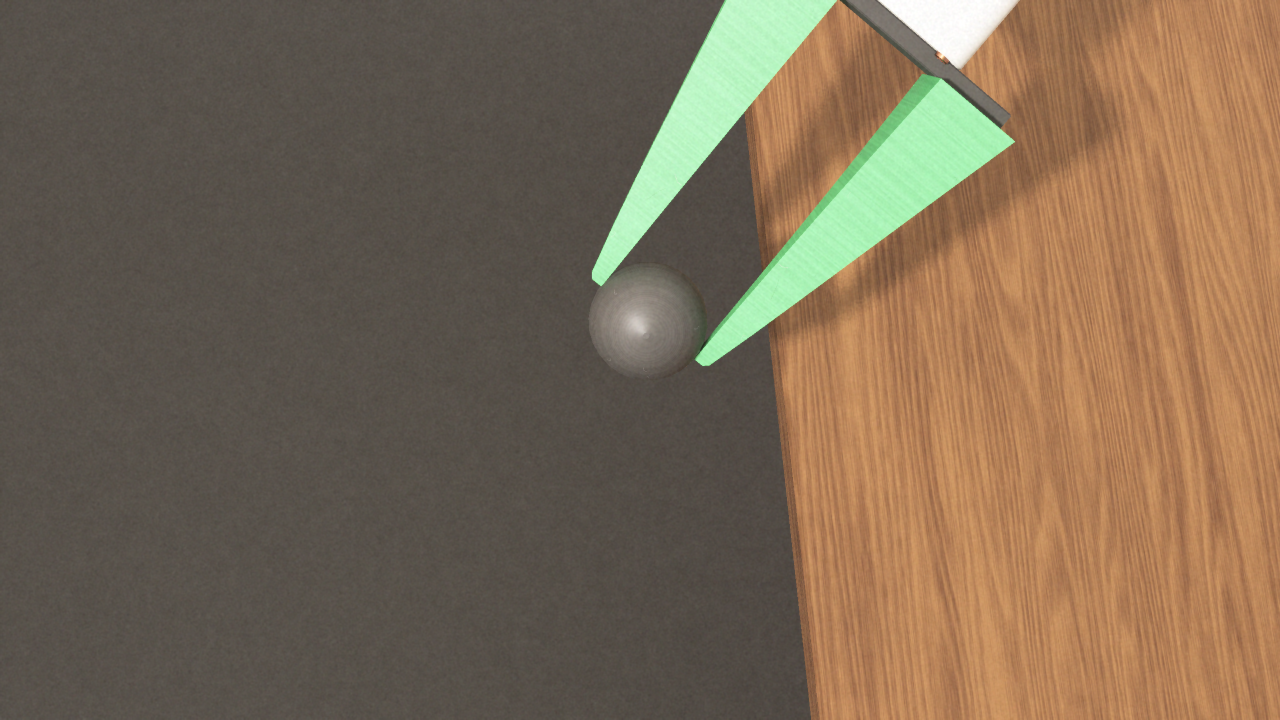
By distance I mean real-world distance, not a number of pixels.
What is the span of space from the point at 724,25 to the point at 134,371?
95.3 centimetres

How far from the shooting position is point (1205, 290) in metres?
0.576

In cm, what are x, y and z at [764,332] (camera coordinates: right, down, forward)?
(11.8, -2.6, 120.9)

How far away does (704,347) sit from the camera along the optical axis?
16.72 inches

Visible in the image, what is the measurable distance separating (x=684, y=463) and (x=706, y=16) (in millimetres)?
451

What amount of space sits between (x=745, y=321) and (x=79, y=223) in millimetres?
991

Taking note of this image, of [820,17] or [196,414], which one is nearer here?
[820,17]

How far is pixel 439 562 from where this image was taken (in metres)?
1.161

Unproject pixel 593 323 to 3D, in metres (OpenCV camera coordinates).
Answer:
(-0.015, -0.012, 0.418)

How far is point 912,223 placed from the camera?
1.906 feet

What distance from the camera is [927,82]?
40.1cm

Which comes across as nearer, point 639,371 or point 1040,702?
point 639,371

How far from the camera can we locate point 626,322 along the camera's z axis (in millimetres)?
408

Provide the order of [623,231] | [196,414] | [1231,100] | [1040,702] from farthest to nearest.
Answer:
[196,414], [1231,100], [1040,702], [623,231]

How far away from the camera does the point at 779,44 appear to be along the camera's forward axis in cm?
39.0

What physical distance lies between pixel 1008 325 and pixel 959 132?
0.199 m

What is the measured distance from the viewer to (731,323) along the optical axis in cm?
42.2
